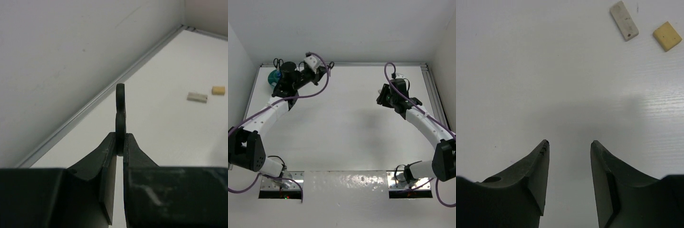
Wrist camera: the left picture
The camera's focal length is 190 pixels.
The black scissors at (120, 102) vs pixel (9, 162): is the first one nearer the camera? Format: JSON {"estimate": true}
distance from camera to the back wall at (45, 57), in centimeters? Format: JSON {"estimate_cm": 48.8}
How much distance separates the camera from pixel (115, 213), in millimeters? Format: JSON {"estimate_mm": 388}
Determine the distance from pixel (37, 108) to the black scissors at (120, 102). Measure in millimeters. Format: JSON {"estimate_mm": 450}
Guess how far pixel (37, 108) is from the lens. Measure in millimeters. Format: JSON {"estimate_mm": 537}
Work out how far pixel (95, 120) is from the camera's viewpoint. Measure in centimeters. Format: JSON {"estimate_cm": 55.4}
